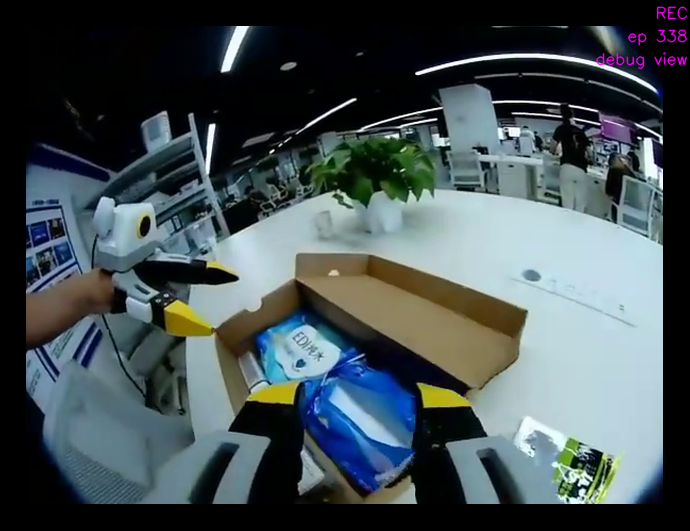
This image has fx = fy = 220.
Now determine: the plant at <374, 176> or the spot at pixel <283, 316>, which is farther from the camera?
plant at <374, 176>
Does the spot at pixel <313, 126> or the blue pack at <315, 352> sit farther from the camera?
spot at pixel <313, 126>
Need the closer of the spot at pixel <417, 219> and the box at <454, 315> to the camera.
box at <454, 315>
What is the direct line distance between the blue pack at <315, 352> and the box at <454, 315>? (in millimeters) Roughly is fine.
190
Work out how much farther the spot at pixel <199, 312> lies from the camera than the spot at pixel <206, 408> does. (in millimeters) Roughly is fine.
292
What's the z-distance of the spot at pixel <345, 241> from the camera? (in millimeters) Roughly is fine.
681
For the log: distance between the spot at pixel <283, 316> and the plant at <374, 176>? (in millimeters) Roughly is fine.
407
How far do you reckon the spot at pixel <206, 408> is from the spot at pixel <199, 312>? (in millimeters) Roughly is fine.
363
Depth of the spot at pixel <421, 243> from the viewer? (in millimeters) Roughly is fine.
539
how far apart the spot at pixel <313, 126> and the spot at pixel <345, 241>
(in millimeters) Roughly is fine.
6171
